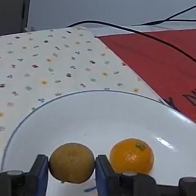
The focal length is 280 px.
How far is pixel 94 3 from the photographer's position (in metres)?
1.21

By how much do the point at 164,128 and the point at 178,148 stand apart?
0.083 feet

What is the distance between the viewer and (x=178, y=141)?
27.3 centimetres

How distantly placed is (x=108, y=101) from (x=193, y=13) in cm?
68.1

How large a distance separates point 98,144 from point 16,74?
0.15 m

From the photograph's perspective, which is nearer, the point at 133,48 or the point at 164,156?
the point at 164,156

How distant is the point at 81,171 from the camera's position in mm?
150

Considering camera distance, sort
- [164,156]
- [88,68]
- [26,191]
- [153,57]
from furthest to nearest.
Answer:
[153,57] > [88,68] > [164,156] > [26,191]

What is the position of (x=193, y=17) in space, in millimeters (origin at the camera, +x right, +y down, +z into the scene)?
(313, -257, 827)

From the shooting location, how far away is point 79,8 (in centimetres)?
129.8

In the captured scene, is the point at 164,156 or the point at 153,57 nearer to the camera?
the point at 164,156

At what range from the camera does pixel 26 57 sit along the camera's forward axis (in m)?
0.37

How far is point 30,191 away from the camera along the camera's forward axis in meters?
0.10

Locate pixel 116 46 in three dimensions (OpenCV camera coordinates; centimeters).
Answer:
(3.1, -8.6, 45.5)

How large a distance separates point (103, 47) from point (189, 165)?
0.24 m

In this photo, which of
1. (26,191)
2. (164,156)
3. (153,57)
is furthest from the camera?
(153,57)

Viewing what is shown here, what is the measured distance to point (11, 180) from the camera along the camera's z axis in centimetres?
10.3

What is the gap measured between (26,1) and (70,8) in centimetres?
50.8

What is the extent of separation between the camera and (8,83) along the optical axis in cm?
32.0

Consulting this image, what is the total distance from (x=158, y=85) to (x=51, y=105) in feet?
0.65

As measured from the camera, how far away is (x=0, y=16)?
1.65m

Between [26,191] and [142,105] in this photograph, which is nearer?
[26,191]

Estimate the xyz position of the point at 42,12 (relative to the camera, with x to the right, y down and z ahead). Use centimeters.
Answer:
(-33.6, -52.8, 160.2)
